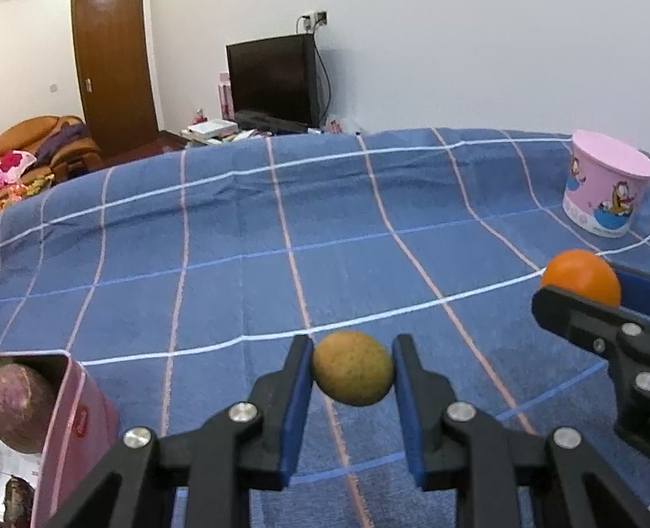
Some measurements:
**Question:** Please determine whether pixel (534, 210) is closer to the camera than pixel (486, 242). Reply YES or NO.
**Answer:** NO

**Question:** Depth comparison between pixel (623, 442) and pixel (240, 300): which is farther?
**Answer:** Pixel (240, 300)

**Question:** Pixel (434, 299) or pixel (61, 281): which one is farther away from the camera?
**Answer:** Pixel (61, 281)

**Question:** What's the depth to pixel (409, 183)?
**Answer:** Roughly 32.6 cm

